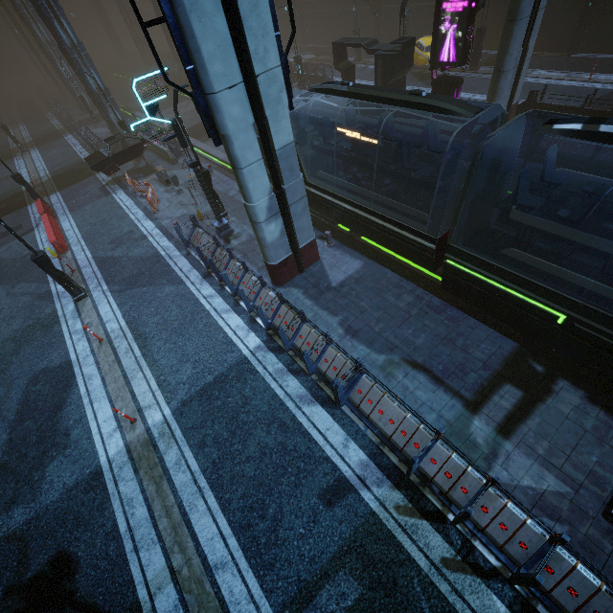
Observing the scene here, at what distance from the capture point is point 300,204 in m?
10.4

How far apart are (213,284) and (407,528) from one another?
10.5 meters

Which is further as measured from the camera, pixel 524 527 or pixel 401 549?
pixel 401 549

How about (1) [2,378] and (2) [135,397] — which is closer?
(2) [135,397]

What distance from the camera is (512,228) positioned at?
979 cm

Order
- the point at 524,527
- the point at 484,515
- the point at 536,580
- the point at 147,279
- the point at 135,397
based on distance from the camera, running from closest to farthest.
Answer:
the point at 536,580 < the point at 524,527 < the point at 484,515 < the point at 135,397 < the point at 147,279

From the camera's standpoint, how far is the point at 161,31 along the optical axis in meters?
68.7

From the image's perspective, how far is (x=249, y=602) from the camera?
634cm

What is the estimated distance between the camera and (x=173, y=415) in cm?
938

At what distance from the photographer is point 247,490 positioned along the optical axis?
25.2 feet

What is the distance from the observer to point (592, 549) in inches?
234

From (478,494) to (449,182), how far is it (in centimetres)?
806

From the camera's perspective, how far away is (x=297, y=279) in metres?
12.2

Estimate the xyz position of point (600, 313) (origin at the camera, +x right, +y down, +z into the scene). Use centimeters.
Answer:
(647, 16, 675)

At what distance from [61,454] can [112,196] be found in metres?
17.1

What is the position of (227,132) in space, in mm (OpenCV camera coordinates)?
(-2006, -4413, 7781)

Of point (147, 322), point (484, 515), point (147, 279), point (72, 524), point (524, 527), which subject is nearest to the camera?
point (524, 527)

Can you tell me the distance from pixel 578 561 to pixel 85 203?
89.0 ft

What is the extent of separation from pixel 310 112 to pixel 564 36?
22.2 meters

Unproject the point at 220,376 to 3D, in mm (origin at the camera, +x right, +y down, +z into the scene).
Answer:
(-2784, 2286, 9953)

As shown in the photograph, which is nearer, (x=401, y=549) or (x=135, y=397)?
(x=401, y=549)

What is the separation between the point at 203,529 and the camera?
7.34 meters

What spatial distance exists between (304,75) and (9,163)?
29.5 m
